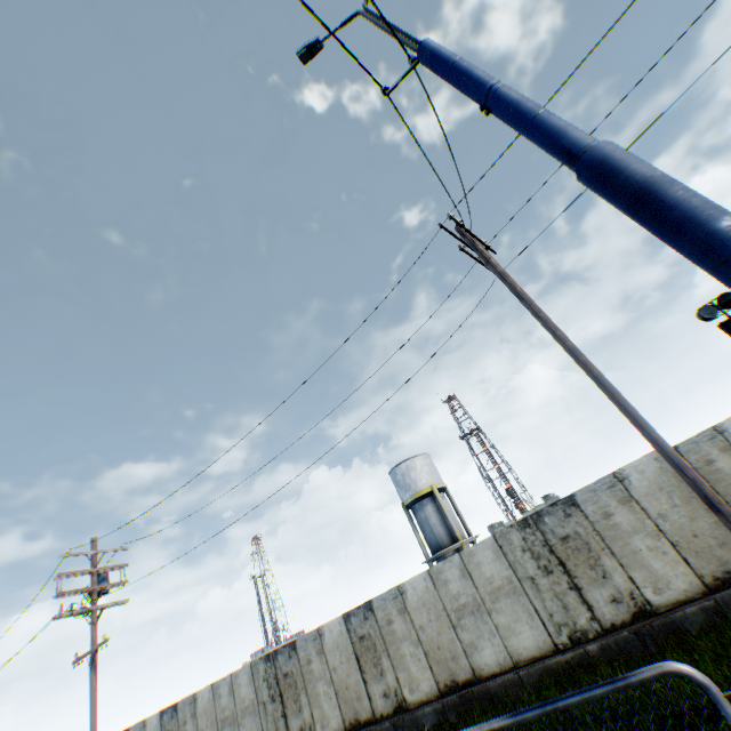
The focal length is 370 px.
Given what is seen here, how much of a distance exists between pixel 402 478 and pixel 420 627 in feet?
67.1

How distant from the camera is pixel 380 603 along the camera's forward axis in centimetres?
1202

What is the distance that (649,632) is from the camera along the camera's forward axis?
27.6ft

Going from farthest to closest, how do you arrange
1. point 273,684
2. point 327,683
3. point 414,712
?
1. point 273,684
2. point 327,683
3. point 414,712

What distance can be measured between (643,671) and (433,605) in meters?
10.2

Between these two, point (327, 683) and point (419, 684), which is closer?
point (419, 684)

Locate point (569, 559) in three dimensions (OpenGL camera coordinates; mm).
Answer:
(5369, -5098, -9625)

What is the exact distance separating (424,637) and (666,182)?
1279cm

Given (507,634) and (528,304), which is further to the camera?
(507,634)

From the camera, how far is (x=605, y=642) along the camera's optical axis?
8.77 meters

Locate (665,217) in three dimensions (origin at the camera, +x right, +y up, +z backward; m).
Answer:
(1.87, 0.92, -2.29)

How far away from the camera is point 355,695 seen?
1164 centimetres

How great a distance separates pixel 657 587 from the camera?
28.1 ft

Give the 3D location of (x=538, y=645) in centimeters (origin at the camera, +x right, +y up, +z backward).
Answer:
(449, -727, -948)

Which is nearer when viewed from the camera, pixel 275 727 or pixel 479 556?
pixel 479 556

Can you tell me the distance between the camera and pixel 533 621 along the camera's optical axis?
966 centimetres

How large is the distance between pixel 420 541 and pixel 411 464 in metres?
6.11

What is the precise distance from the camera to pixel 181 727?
49.6 ft

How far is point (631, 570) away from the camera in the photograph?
8.91 meters

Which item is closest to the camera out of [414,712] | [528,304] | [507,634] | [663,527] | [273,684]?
[528,304]

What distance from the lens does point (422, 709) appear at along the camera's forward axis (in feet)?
34.4

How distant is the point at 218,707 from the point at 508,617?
492 inches

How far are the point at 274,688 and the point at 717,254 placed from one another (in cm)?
1749
